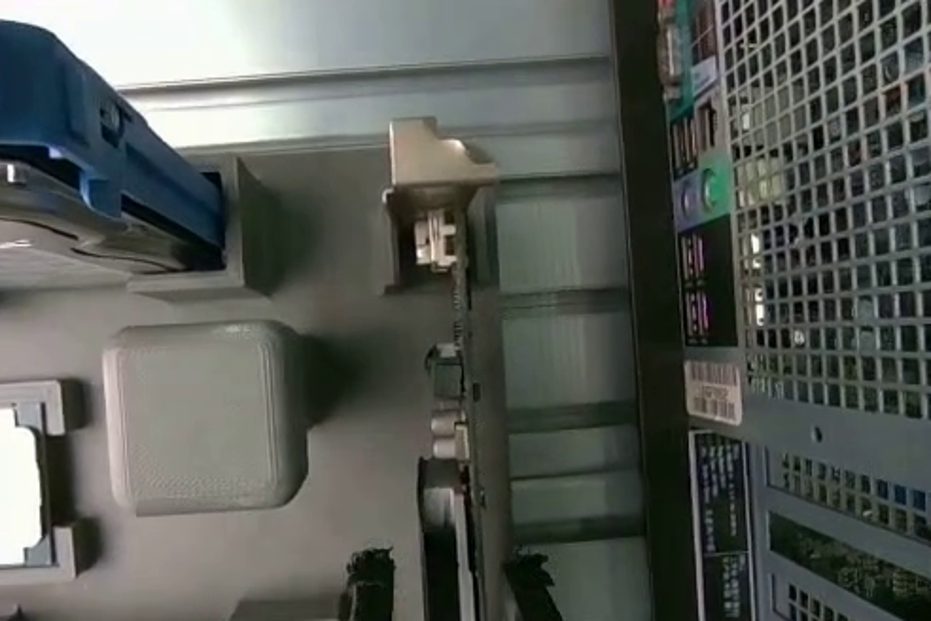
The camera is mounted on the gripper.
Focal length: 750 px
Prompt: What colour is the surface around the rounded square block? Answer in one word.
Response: grey

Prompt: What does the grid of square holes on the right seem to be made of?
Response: metal

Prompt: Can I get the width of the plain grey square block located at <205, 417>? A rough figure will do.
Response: Around 3 cm, I'd say.

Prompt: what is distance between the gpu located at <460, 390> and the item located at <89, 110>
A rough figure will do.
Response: Roughly 10 cm in a straight line.

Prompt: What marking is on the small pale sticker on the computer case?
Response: a barcode

